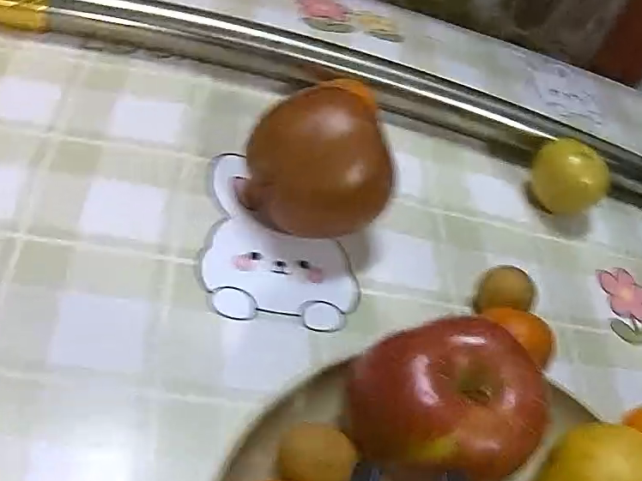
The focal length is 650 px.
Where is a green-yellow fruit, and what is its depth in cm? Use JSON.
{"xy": [568, 183], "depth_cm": 35.5}
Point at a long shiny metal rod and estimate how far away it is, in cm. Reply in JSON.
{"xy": [10, 1], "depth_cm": 26.8}
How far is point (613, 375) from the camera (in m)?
0.33
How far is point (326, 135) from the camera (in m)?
0.25
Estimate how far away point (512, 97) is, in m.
0.45
